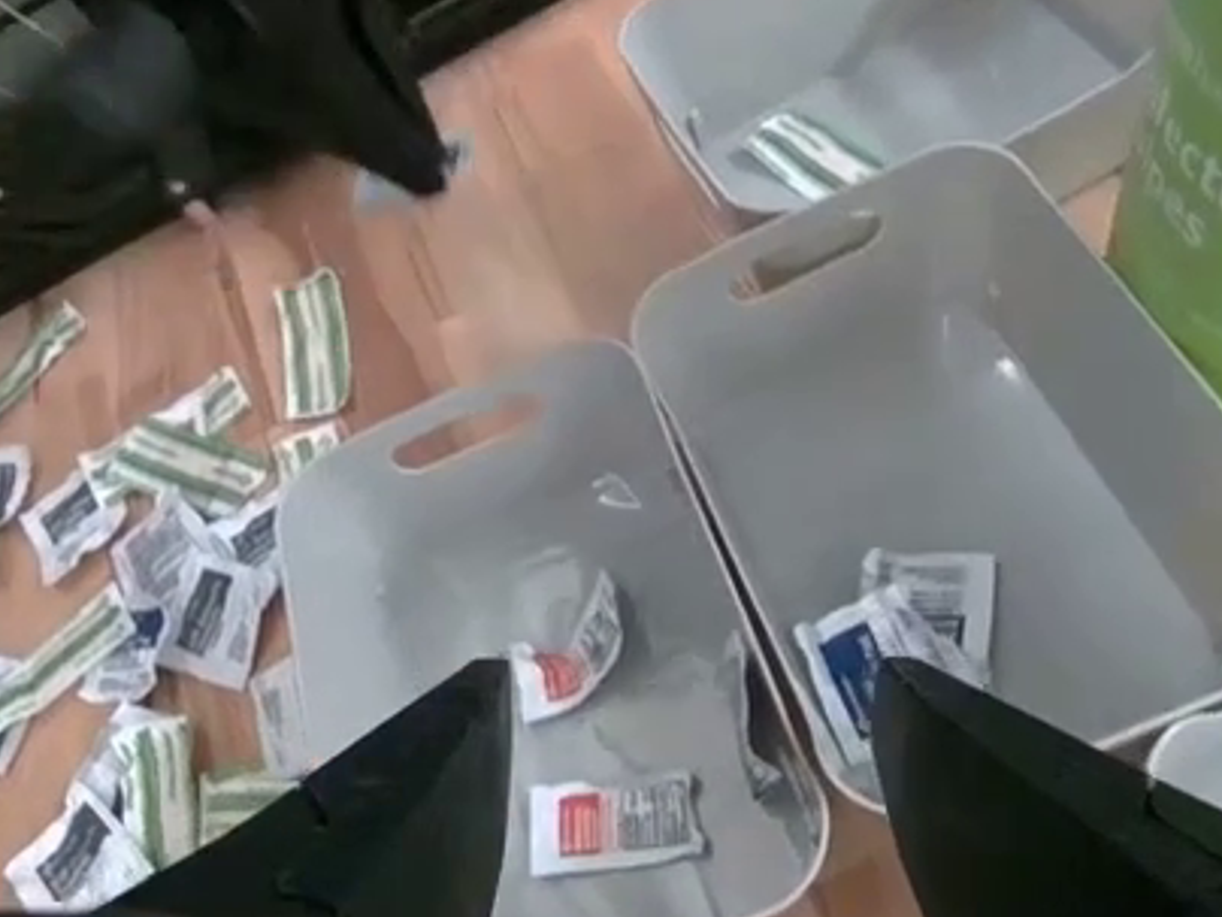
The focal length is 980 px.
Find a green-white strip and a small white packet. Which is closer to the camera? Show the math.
Green-white strip: pixel (62, 328), depth ~ 54.4 cm
Small white packet: pixel (627, 827), depth ~ 33.6 cm
Depths: 33.6 < 54.4
Closer to the camera: small white packet
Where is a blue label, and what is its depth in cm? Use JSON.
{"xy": [848, 649], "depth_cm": 32.7}
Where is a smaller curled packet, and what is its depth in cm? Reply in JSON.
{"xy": [558, 676], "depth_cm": 36.6}
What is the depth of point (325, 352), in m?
0.477
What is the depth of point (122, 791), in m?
0.398
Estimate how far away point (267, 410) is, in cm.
47.4
